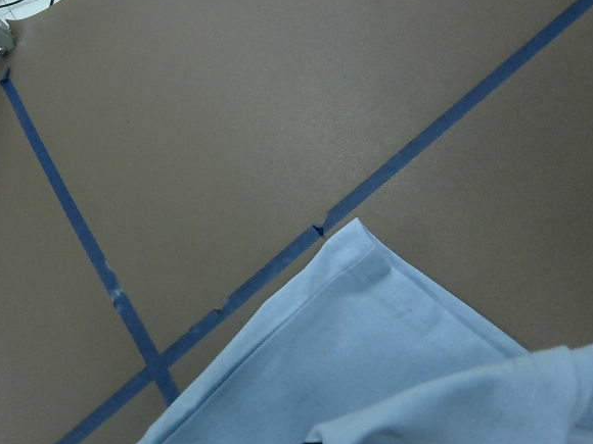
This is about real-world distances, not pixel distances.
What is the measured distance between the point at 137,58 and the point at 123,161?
107 millimetres

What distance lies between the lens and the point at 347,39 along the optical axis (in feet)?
1.127

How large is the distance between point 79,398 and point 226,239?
0.131m

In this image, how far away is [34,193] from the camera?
0.377 meters

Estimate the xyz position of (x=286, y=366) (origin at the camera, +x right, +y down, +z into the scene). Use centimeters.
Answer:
(-0.5, 7.8, 25.5)

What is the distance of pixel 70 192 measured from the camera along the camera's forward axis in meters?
0.365

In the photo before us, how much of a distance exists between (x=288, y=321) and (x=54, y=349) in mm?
162

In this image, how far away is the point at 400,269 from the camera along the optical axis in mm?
260

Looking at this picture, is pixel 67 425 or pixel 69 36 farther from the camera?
pixel 69 36

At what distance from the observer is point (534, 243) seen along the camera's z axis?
0.807 ft

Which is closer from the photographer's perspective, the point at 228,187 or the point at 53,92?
the point at 228,187

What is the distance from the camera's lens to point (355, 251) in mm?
271

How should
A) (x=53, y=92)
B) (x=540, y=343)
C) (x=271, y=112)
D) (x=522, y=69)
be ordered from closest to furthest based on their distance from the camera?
(x=540, y=343)
(x=522, y=69)
(x=271, y=112)
(x=53, y=92)

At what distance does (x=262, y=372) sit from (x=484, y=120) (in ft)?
0.639

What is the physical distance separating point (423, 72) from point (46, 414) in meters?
0.323

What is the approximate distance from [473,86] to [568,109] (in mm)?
55

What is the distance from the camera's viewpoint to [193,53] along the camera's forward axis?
1.275 ft

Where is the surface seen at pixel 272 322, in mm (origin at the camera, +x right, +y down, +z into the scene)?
(-14, 57, 268)

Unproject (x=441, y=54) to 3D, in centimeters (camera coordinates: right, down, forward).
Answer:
(9.6, -11.1, 31.3)

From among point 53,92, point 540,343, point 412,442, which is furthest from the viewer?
point 53,92

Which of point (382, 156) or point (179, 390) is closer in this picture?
point (179, 390)

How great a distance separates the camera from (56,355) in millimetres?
306

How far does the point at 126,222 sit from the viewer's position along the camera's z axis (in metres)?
0.335
